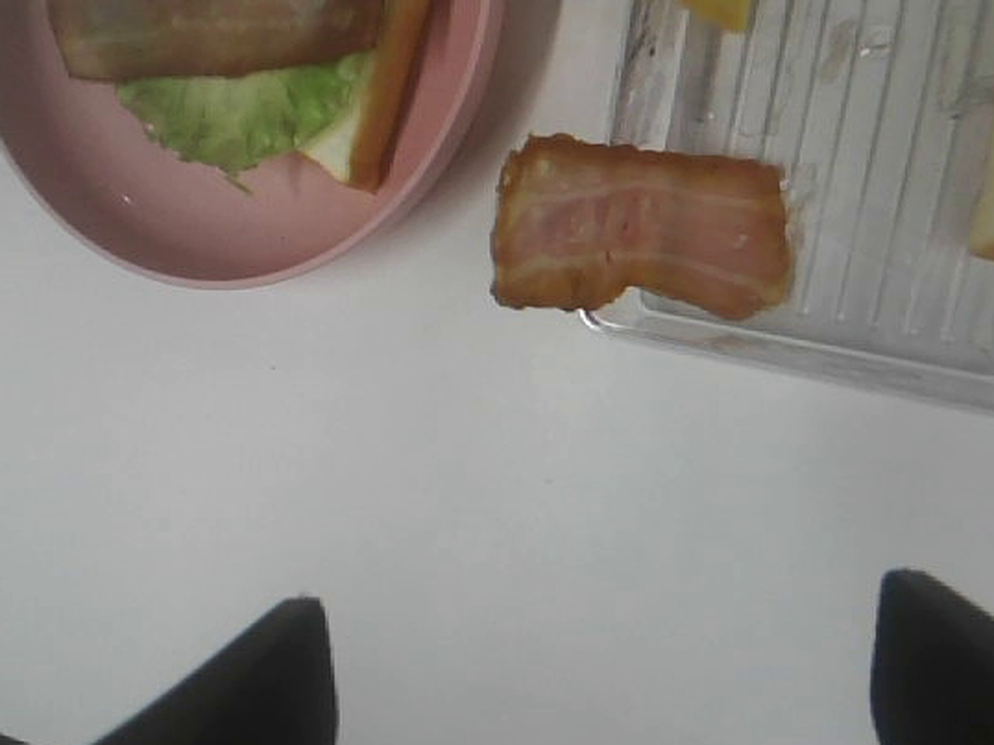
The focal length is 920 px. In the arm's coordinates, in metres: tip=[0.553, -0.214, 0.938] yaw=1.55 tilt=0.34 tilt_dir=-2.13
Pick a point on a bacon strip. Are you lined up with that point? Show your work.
Bacon strip: at (595, 220)
Spot straight below the gripper: (745, 400)
Gap right in the image ≈ -0.034 m
Gap up in the image ≈ 0.056 m
Image right, in the arm's axes = (cos(yaw), sin(yaw)) = (cos(1.55), sin(1.55)) = (0.021, 1.000)
Image up, in the arm's axes = (-sin(yaw), cos(yaw)) = (-1.000, 0.021)
Move = gap right × image right + gap up × image up = -0.034 × (0.021, 1.000) + 0.056 × (-1.000, 0.021) = (-0.057, -0.033) m
New position = tip + move = (0.553, -0.214) + (-0.057, -0.033) = (0.496, -0.247) m
Length of the move = √((-0.057)² + (-0.033)²) = 0.066 m
Lined up (within 0.02 m)? 0.066 ≥ 0.02, so no
